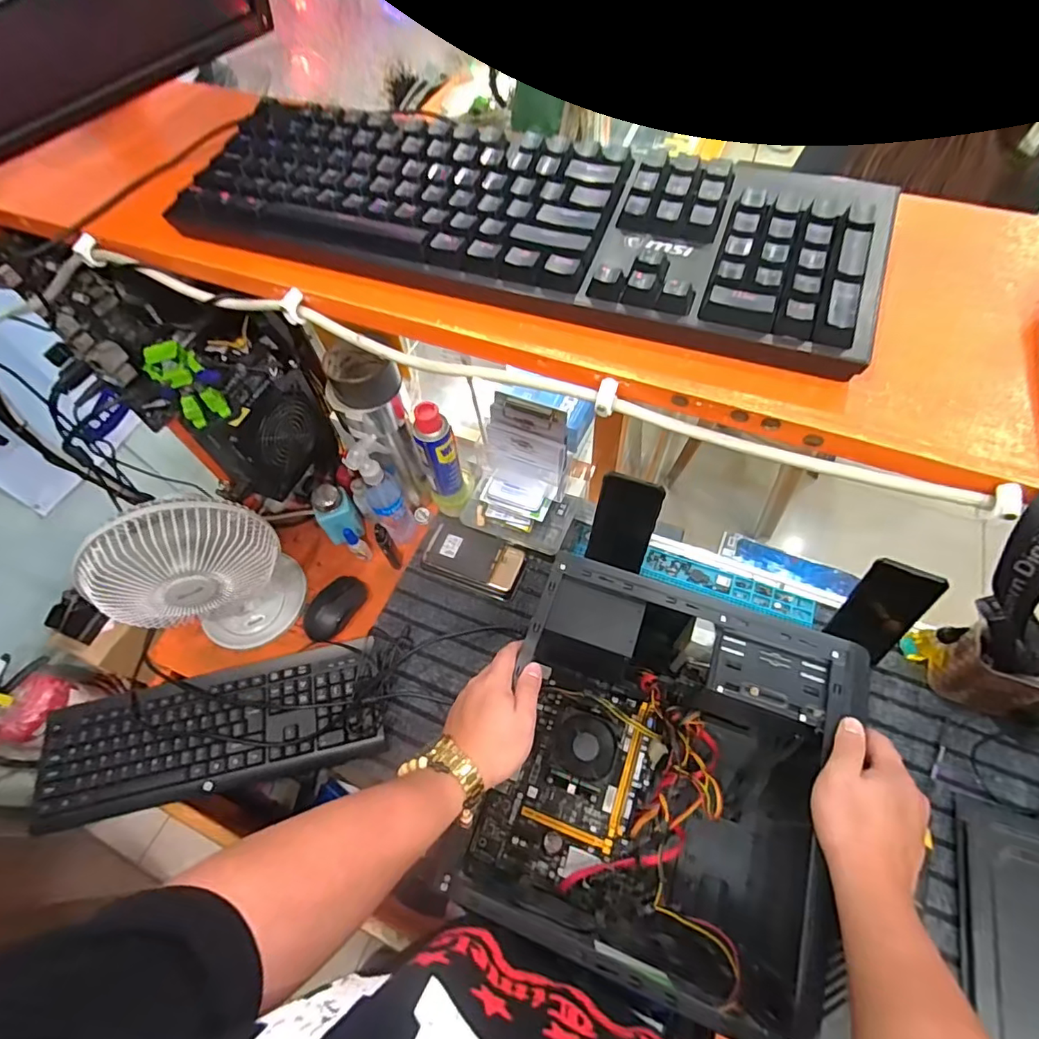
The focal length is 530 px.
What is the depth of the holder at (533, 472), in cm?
70.7
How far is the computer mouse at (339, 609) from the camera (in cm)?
75.3
